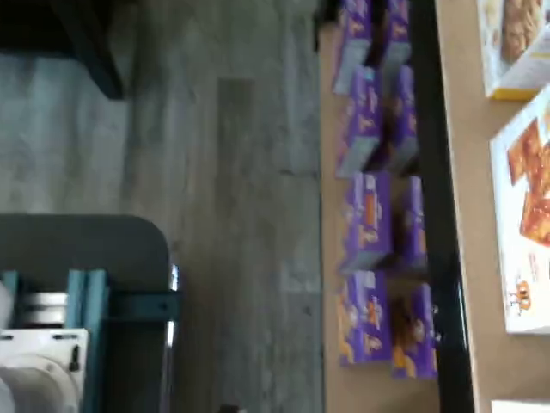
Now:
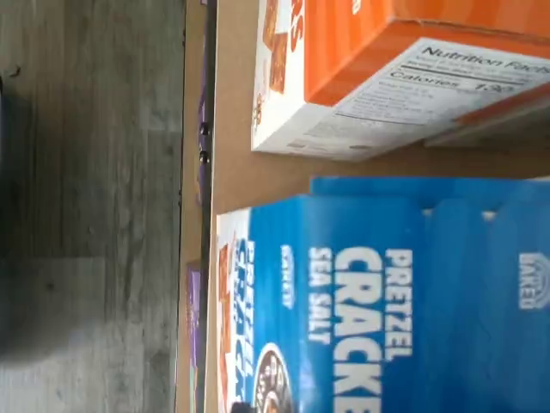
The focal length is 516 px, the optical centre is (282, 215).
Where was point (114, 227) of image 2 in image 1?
[257, 390]
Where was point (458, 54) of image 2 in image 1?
out of view
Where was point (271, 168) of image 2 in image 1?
[528, 348]
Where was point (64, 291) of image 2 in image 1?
out of view
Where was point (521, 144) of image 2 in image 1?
out of view
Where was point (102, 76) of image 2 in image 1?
[246, 245]
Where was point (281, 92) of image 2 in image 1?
out of view
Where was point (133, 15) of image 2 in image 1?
[272, 191]
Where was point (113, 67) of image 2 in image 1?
[255, 237]
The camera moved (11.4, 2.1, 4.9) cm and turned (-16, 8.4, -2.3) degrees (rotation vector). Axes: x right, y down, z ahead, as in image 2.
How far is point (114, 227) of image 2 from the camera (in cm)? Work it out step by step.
Match in image 1: (257, 390)
Lens distortion: small
Corrected for the turn = (257, 390) rotated by (16, -8.4, 2.3) degrees = (179, 239)
Shift in x = 179 − 114 = 65 px
Pixels from centre = 179 − 282 = -103 px
Depth = (focal length × move right − pixels from centre × move ahead) / shift = (516 × 11.4 − (-103) × 4.9) / 65 = (5882.4 − (-504.7)) / 65 = 6387.1 / 65 = 98.3 cm
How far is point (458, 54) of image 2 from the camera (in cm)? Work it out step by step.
Match in image 1: out of view, so can't triangulate
Depth by eye ≈ 14.0 cm
